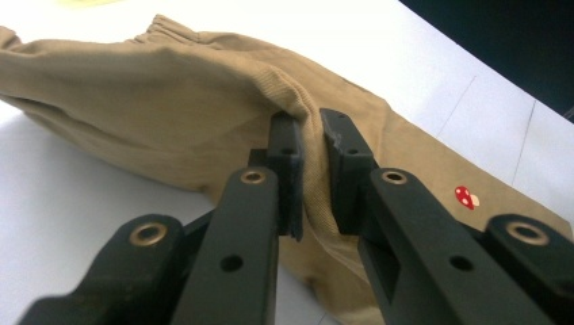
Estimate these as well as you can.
How far from the camera would you say the point at x=136, y=134 is?
147mm.
Does the point at x=65, y=233 sit beyond the 330mm mark from the camera?
No
what depth is the point at x=359, y=168 at
Maybe 89mm.
Is the point at x=492, y=102 more distant from the camera than 800mm?
No
is the point at x=404, y=57 further away than 200mm from cam
Yes
The point at x=401, y=118 and the point at x=492, y=102: distance?
Approximately 201mm.
Judging from the image, how far is the point at x=65, y=233 from the point at x=125, y=198?
Roughly 33mm.
